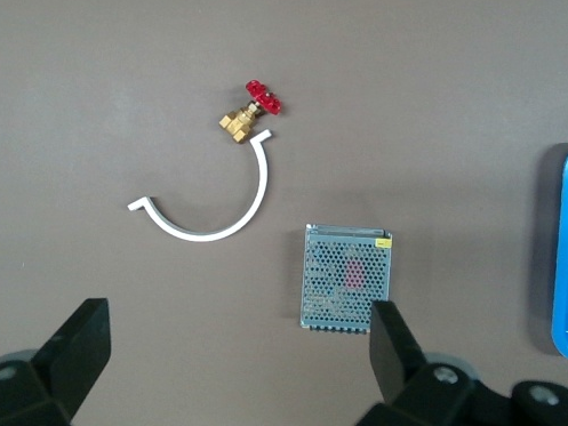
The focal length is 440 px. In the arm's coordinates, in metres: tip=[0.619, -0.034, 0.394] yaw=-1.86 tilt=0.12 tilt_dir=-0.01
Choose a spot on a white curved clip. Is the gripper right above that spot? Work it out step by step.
White curved clip: at (145, 203)
Where the gripper would land: (271, 215)
Error right in the picture ≈ -0.155 m
Error up in the picture ≈ 0.019 m
Picture right, in the arm's axes = (cos(yaw), sin(yaw)) = (cos(-1.86), sin(-1.86)) = (-0.285, -0.958)
Picture up, in the arm's axes = (-sin(yaw), cos(yaw)) = (0.958, -0.285)
Move = error right · picture right + error up · picture up = -0.155 · (-0.285, -0.958) + 0.019 · (0.958, -0.285) = (0.062, 0.143) m
Target = tip + move = (0.619, -0.034) + (0.062, 0.143) = (0.681, 0.109) m
Length of the move = √(0.062² + 0.143²) = 0.156 m
Lined up (within 0.02 m)? 0.156 ≥ 0.02, so no
